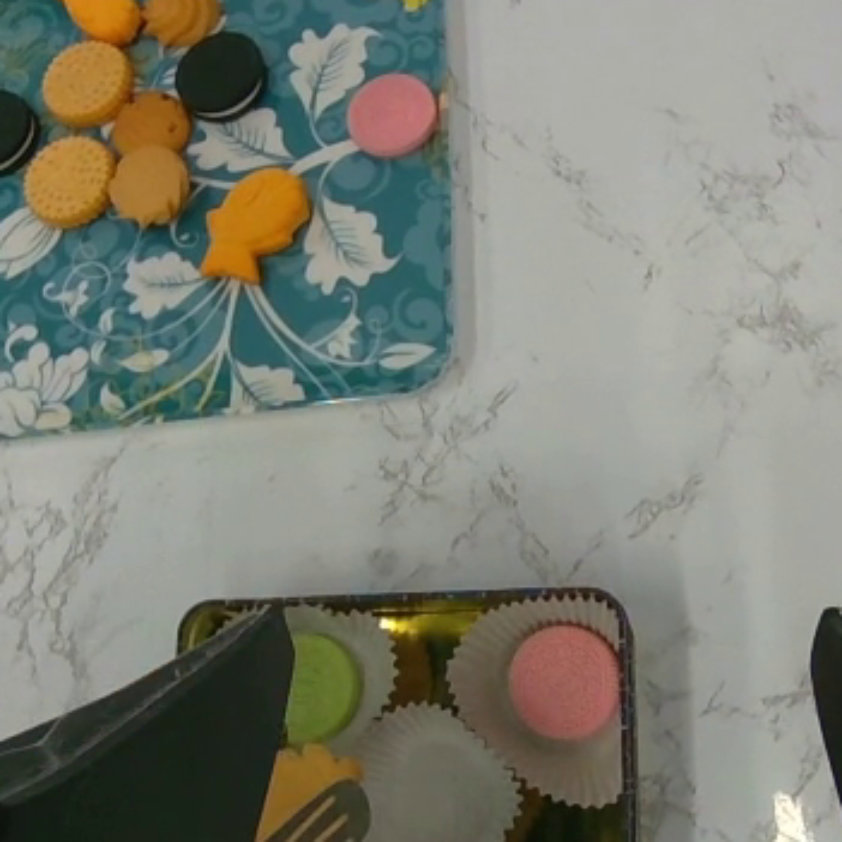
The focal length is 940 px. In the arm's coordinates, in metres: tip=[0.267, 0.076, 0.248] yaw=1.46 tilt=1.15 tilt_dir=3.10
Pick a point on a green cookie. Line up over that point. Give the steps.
Green cookie: pixel (325, 687)
Spot straight below the gripper: (635, 716)
Offset right in the picture ~ -0.125 m
Offset up in the picture ~ 0.015 m
Picture right, in the arm's axes = (cos(yaw), sin(yaw)) = (cos(1.46), sin(1.46)) = (0.111, 0.994)
Picture up, in the arm's axes = (-sin(yaw), cos(yaw)) = (-0.994, 0.111)
Move = offset right * picture right + offset up * picture up = -0.125 * (0.111, 0.994) + 0.015 * (-0.994, 0.111) = (-0.029, -0.123) m
Target = tip + move = (0.267, 0.076) + (-0.029, -0.123) = (0.238, -0.047) m
Length of the move = sqrt((-0.029)**2 + (-0.123)**2) = 0.126 m
Lined up already (within 0.02 m)? 0.126 >= 0.02, so no
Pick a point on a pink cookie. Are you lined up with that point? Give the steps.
Pink cookie: pixel (564, 672)
Spot straight below the gripper: (635, 716)
Offset right in the picture ~ -0.029 m
Offset up in the picture ~ 0.019 m
Picture right, in the arm's axes = (cos(yaw), sin(yaw)) = (cos(1.46), sin(1.46)) = (0.111, 0.994)
Picture up, in the arm's axes = (-sin(yaw), cos(yaw)) = (-0.994, 0.111)
Move = offset right * picture right + offset up * picture up = -0.029 * (0.111, 0.994) + 0.019 * (-0.994, 0.111) = (-0.022, -0.027) m
Target = tip + move = (0.267, 0.076) + (-0.022, -0.027) = (0.245, 0.049) m
Length of the move = sqrt((-0.022)**2 + (-0.027)**2) = 0.035 m
Lined up (within 0.02 m)? 0.035 >= 0.02, so no
